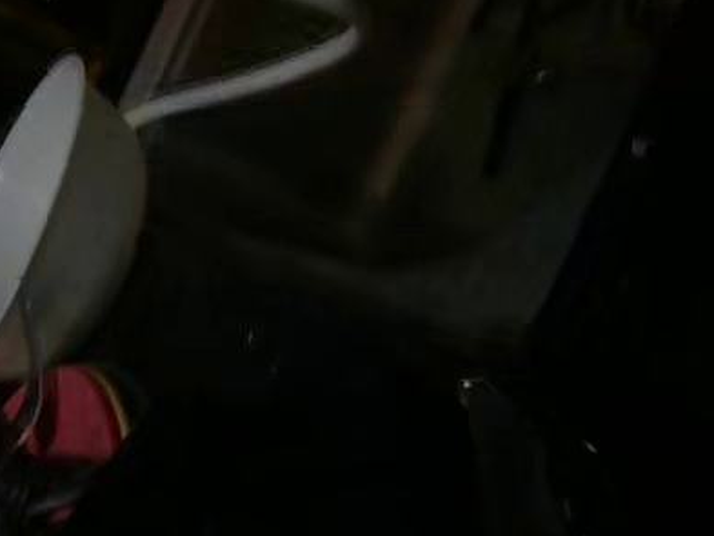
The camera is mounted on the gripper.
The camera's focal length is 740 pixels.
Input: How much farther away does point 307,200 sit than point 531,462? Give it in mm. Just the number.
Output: 430
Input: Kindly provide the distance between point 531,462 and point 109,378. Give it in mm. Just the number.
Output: 170
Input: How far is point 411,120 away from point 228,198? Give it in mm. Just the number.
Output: 166
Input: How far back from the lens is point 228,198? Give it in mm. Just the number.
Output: 474
